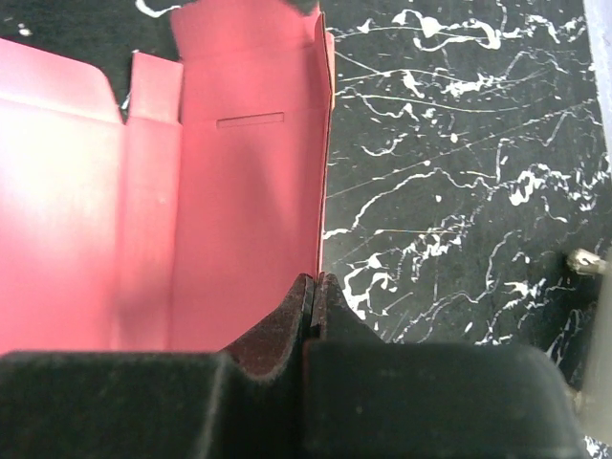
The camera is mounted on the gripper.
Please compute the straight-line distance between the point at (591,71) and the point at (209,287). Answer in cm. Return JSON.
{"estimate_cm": 46.2}

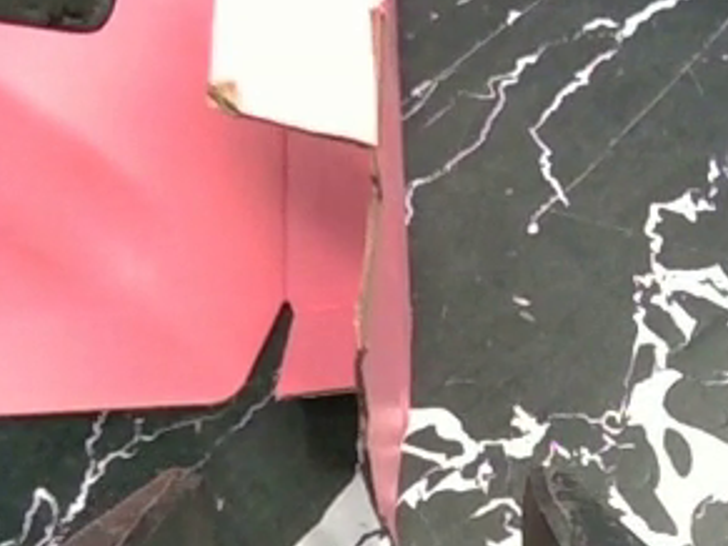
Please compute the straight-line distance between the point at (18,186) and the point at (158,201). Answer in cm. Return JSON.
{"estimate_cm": 3.2}

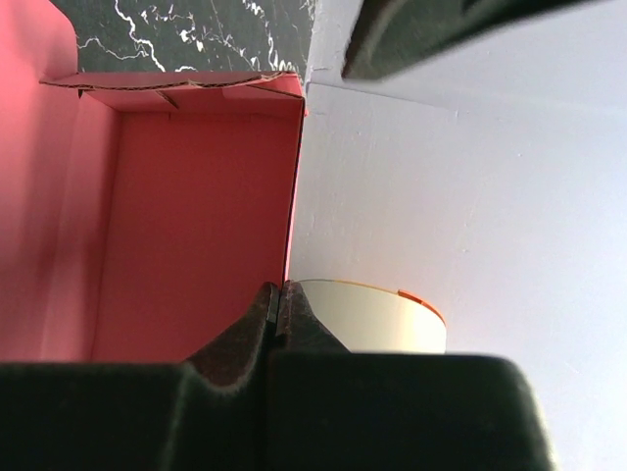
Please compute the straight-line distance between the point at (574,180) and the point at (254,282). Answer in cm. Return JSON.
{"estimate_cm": 63.7}

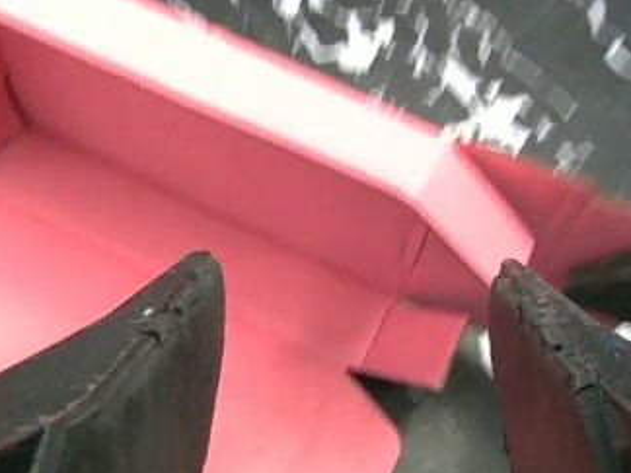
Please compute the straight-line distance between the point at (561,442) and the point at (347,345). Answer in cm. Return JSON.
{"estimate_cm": 13.7}

